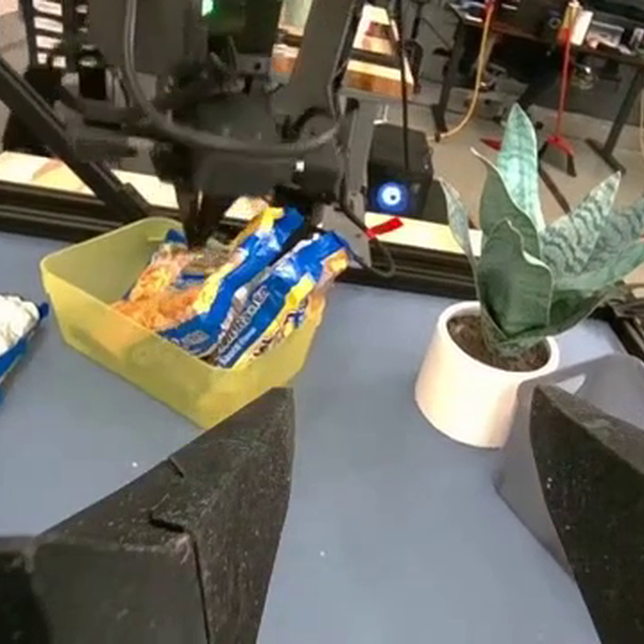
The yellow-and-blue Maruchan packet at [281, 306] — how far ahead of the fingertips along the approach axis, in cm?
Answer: About 25.3cm.
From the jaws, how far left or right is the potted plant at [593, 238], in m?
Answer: Right: 0.141m.
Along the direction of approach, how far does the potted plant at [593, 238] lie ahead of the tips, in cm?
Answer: About 30.5cm.
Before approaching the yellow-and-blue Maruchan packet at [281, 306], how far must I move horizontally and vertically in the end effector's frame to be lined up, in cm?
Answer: Left: 6.7cm and down: 6.3cm.
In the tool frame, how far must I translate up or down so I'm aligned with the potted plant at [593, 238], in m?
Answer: Down: 0.031m.
